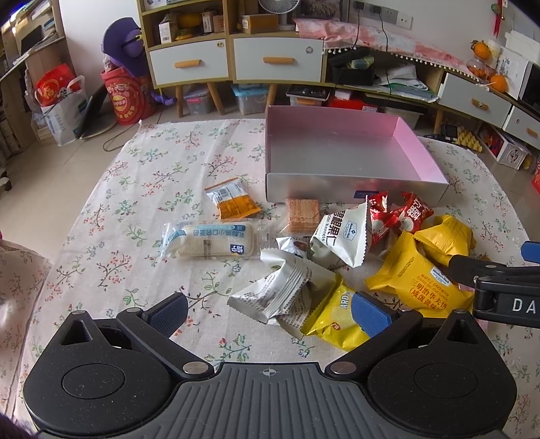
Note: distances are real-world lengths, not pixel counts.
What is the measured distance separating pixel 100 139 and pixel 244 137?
1.189m

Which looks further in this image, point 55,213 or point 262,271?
point 55,213

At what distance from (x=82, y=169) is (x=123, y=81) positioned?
0.493 metres

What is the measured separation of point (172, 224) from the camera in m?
0.285

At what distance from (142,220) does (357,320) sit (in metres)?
0.296

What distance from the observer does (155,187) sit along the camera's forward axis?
1.143ft

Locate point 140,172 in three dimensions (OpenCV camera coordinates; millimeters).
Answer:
(-219, -103, 374)

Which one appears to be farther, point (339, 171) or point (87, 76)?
point (87, 76)

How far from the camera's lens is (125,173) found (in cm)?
37.6

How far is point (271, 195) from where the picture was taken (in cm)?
30.6

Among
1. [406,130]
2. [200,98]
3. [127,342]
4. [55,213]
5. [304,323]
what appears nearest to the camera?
[127,342]

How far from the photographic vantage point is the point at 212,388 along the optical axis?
5.2 cm

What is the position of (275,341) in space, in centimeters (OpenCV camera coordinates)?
(0.4, 9.9, 21.6)

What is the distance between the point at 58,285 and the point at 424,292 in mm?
428

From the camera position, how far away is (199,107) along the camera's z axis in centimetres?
110.9

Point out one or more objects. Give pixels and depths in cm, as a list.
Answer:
- tablecloth (135,189): 34.9 cm
- white rice-cake packet (213,240): 26.7 cm
- empty pink box (341,152): 38.4 cm
- orange packet (233,203): 30.8 cm
- crumpled silver wrapper (280,290): 20.3 cm
- white nut bag (348,233): 22.7 cm

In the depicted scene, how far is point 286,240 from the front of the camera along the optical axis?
271 mm

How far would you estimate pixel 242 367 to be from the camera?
2.40 inches
